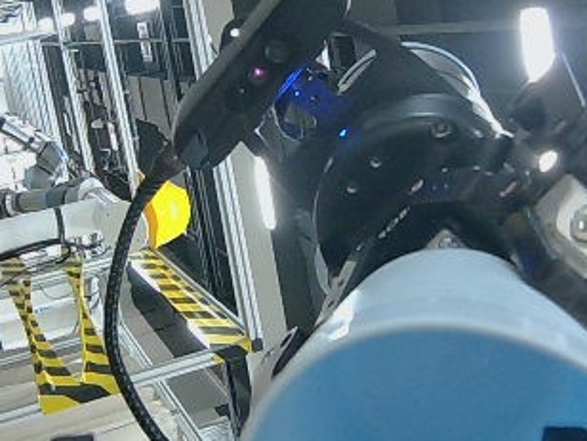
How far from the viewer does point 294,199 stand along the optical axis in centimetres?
33.7

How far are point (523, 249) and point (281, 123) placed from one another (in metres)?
0.135

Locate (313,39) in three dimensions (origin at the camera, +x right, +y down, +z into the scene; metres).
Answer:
(0.007, -0.063, 0.303)

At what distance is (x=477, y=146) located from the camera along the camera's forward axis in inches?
11.09

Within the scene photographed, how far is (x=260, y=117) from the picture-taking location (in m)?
0.317

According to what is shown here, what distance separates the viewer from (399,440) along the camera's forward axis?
0.164 metres

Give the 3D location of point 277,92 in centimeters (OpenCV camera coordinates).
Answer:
(-0.6, -4.5, 31.2)

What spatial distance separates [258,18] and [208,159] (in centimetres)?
5.6

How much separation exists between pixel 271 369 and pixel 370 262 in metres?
0.055

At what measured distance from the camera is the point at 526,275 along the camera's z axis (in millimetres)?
202

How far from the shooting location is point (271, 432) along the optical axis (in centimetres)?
13.9

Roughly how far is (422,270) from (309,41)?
144 millimetres

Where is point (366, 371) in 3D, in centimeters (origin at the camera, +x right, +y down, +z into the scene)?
(1.3, 2.6, 15.9)

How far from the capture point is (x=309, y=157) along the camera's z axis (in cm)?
32.9

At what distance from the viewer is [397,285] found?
0.166m

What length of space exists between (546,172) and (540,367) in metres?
0.082

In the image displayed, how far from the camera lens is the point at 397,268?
186mm
